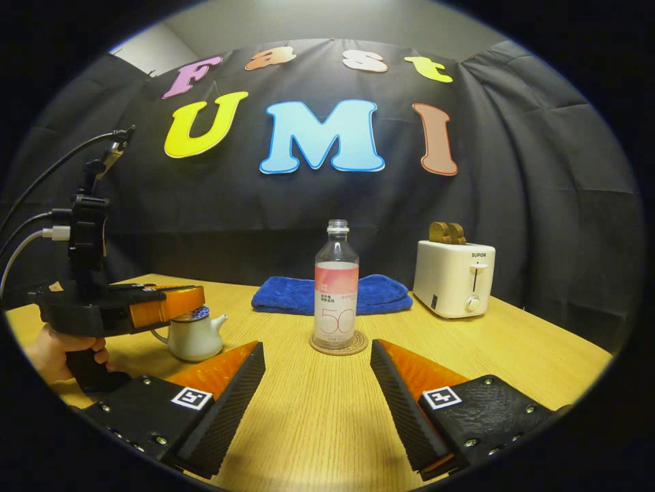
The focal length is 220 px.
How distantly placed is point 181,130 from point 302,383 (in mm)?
921

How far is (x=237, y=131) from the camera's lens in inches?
22.23

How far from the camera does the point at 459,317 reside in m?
0.349

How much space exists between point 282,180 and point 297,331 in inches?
17.87

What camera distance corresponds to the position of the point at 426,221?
586mm

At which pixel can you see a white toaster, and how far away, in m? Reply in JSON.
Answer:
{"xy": [455, 279], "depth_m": 0.348}

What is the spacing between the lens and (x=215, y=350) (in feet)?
0.737

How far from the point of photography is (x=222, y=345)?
0.801 ft

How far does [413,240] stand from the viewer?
592mm

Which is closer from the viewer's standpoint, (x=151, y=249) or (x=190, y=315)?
(x=190, y=315)

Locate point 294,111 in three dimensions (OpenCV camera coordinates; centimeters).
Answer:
(-9.9, -48.4, 55.6)

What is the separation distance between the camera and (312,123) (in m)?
0.560

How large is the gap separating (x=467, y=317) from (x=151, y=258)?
101.0 cm

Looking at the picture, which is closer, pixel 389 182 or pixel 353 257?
pixel 353 257

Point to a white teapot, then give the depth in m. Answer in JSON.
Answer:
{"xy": [195, 340], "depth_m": 0.202}

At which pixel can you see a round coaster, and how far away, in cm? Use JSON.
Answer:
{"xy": [338, 351], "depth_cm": 27.1}

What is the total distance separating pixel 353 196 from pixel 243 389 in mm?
565

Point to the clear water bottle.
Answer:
(336, 287)

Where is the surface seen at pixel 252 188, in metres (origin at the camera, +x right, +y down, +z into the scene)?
(-0.217, -0.191, 0.586)

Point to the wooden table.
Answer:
[316,424]

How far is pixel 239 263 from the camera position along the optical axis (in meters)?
0.616

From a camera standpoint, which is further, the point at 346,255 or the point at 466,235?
the point at 466,235
